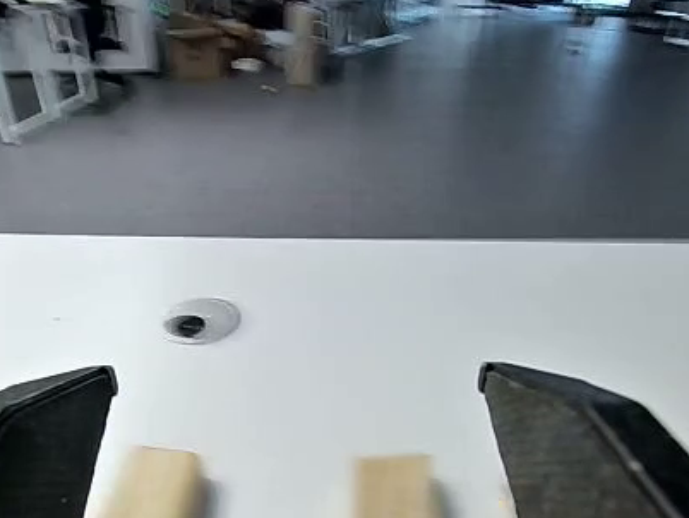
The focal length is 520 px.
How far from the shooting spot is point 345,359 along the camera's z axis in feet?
1.074

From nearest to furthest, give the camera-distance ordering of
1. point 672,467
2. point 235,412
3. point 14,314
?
point 672,467 → point 235,412 → point 14,314

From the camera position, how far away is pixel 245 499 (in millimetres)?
228

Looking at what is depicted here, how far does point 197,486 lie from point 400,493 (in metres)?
0.098

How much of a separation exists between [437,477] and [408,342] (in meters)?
0.112

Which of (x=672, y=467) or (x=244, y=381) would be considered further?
(x=244, y=381)

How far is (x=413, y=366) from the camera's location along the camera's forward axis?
32.2 cm

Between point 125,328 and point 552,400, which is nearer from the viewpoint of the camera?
point 552,400

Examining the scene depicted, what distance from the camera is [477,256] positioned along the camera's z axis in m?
0.450

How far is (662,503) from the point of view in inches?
2.16

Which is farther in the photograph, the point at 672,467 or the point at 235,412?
the point at 235,412

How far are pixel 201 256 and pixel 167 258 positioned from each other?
0.030 metres

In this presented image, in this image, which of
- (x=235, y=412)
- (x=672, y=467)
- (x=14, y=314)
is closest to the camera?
(x=672, y=467)

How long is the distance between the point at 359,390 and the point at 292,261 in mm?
166

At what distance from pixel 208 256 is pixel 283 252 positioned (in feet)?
0.212

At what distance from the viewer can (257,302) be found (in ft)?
1.256

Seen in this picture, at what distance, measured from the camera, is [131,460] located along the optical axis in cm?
22.3

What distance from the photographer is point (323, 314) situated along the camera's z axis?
37.1 centimetres

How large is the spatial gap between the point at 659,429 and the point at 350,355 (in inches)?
10.59

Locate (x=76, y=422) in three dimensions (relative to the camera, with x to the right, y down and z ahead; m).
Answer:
(-0.043, 0.026, 0.077)

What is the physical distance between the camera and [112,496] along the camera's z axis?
8.07 inches

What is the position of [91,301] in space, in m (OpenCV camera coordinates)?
(-0.191, 0.031, 0.380)

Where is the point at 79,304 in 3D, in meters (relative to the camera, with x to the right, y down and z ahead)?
(-0.198, 0.033, 0.375)
